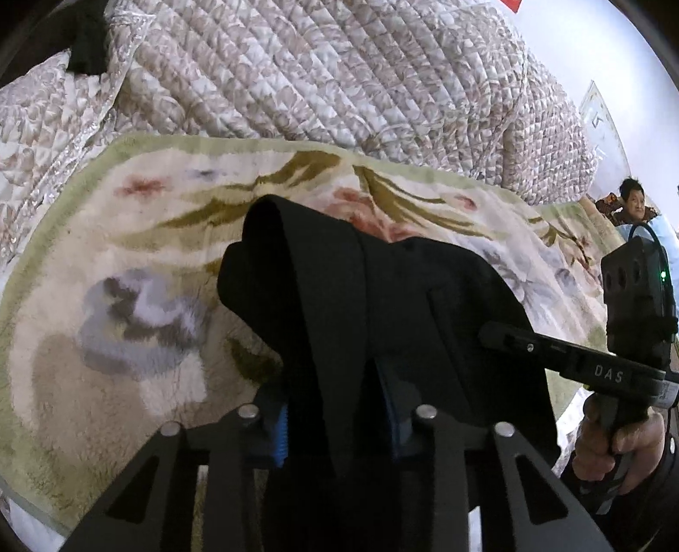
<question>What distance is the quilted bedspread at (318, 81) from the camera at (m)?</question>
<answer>~0.365 metres</answer>
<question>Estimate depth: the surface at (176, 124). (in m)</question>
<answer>~0.327 metres</answer>
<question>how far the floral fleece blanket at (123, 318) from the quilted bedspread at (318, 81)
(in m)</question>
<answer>~0.444 metres</answer>
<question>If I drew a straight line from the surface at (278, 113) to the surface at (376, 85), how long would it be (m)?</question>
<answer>~0.187 metres</answer>
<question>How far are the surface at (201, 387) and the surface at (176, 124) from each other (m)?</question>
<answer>~0.423 metres</answer>
